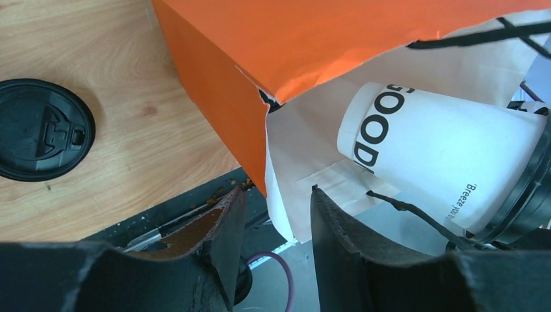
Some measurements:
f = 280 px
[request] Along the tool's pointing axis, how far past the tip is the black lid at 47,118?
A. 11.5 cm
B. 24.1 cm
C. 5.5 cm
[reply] A
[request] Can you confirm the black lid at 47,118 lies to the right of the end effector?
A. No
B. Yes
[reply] A
